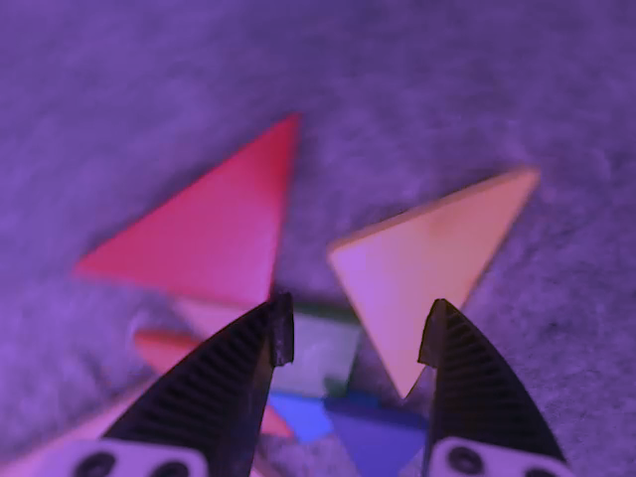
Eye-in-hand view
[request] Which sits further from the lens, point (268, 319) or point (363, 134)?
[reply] point (363, 134)
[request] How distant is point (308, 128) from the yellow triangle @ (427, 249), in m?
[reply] 0.055
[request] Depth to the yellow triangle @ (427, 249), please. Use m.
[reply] 0.147
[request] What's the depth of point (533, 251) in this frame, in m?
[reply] 0.148
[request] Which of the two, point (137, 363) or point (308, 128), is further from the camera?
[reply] point (137, 363)
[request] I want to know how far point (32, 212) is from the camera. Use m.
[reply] 0.153
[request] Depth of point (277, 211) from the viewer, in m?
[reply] 0.143
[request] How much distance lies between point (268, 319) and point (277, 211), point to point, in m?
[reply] 0.042
